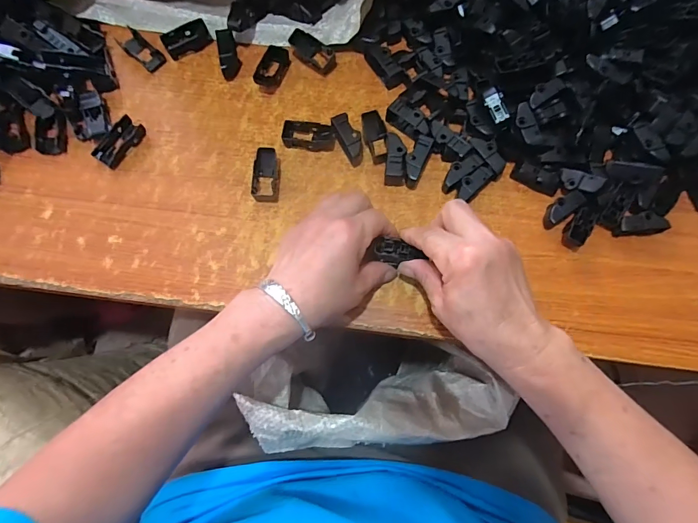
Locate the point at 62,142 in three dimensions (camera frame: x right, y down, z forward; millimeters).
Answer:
(-296, -123, 411)

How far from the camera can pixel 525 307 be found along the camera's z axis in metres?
0.278

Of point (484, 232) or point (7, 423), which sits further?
point (7, 423)

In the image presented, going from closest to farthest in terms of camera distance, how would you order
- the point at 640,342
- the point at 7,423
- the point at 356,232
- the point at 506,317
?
the point at 506,317 → the point at 356,232 → the point at 640,342 → the point at 7,423

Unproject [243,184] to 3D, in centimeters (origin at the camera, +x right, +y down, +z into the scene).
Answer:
(-10.5, -7.7, 39.7)

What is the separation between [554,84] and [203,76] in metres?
0.363

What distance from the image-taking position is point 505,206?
1.289 ft

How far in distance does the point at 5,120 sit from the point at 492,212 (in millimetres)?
496

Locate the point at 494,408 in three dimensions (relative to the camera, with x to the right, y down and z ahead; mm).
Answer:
(148, 149, 401)

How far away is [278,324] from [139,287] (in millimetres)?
169

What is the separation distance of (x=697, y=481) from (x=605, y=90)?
0.318 metres

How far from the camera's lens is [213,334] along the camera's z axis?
11.21 inches

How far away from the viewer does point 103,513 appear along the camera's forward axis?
0.242 m

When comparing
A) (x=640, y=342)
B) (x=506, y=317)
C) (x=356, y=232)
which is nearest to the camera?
(x=506, y=317)

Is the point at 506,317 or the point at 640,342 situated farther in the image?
the point at 640,342

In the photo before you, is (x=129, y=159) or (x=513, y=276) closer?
(x=513, y=276)

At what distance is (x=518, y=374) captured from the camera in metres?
0.272

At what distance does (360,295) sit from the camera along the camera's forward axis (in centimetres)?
32.2

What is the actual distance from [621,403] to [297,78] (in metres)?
0.413

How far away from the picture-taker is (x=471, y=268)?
270 mm

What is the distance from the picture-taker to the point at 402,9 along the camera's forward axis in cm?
43.7

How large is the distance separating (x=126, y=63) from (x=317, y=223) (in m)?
0.312

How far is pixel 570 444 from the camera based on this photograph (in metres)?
0.267
